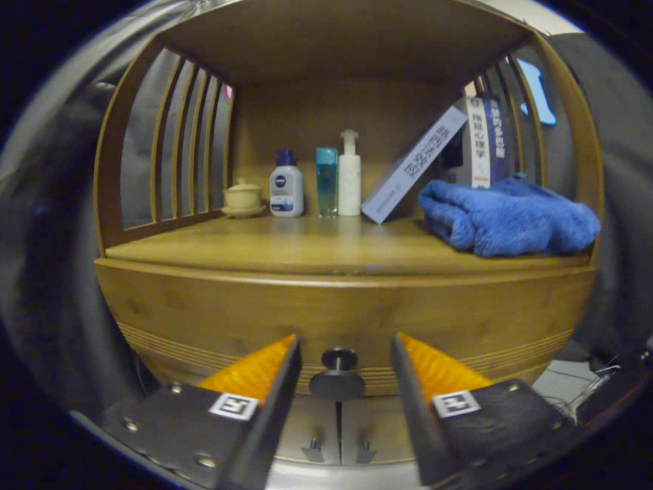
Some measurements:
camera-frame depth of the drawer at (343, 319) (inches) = 6.4
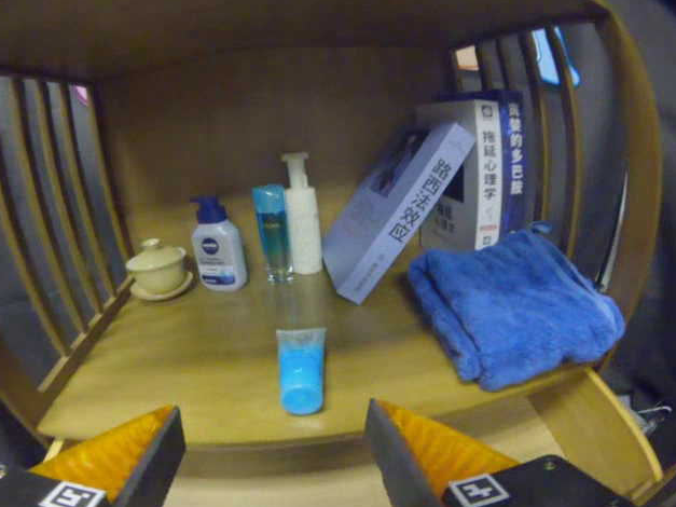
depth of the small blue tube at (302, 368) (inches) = 9.6
